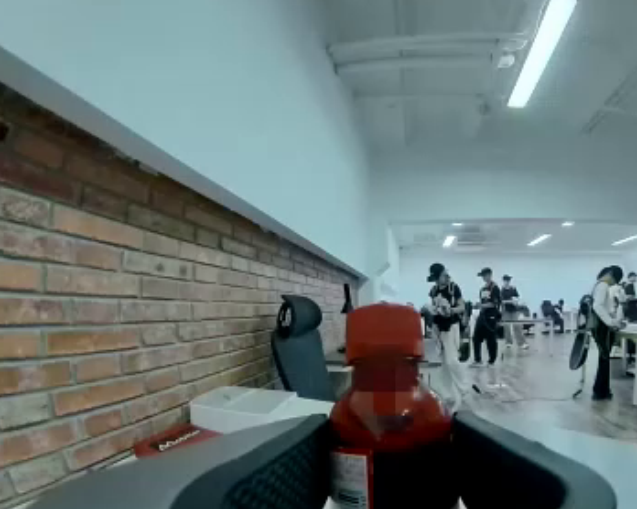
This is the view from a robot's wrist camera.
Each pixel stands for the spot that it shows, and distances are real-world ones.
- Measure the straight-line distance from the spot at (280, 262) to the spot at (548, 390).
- Around 3.23 m
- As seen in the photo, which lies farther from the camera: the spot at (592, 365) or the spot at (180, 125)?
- The spot at (592, 365)
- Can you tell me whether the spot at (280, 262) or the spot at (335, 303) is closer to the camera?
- The spot at (280, 262)
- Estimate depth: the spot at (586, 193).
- Around 2.33 m
